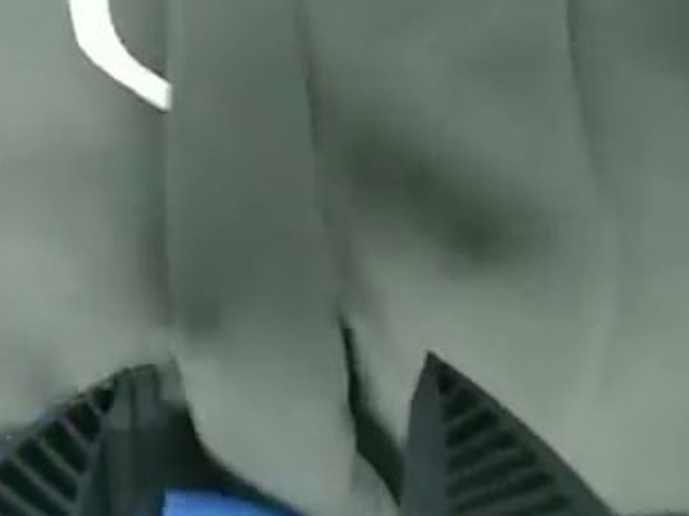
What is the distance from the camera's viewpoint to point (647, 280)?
0.563ft

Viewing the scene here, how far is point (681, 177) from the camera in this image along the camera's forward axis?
0.17 meters

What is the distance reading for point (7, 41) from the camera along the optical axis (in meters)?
0.15

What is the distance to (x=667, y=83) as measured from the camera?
0.17m

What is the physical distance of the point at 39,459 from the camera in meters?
0.11

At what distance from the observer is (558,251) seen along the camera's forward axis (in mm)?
167

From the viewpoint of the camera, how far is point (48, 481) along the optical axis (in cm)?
10.7

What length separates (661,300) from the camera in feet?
0.56
